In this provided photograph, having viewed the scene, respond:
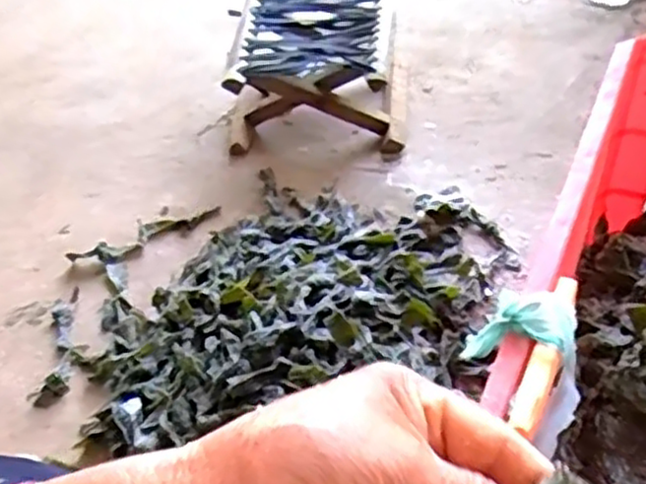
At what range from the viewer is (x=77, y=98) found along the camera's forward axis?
1181mm

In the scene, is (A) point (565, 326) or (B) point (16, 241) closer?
(A) point (565, 326)

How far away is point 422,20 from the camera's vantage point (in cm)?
131.0

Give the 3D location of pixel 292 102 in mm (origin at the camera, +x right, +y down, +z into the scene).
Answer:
(-44, -204, 1080)

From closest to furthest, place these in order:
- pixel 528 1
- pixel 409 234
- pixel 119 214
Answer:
pixel 409 234 < pixel 119 214 < pixel 528 1

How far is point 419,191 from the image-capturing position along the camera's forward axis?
1.014 metres

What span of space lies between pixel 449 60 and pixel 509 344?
33.97 inches

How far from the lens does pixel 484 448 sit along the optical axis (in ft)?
0.733

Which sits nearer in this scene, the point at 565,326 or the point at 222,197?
the point at 565,326

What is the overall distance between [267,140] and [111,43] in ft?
1.291

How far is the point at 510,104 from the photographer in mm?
1158

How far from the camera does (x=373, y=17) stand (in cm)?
107.2

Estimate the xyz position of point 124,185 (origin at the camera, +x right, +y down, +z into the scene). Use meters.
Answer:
(-0.289, -0.081, 1.069)

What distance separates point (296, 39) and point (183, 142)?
239 millimetres

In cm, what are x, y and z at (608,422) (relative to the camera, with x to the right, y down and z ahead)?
(21.5, 13.6, 54.3)

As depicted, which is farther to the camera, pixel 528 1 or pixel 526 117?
pixel 528 1

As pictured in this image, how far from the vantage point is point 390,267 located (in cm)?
83.1

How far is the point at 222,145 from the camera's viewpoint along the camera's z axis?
1129 mm

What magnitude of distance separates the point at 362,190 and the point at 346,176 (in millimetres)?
46

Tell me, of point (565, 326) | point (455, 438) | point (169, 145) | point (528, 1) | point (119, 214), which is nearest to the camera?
point (455, 438)

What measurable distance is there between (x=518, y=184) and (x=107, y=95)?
27.01 inches

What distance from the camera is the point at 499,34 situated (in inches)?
50.57

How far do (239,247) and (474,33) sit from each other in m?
0.643
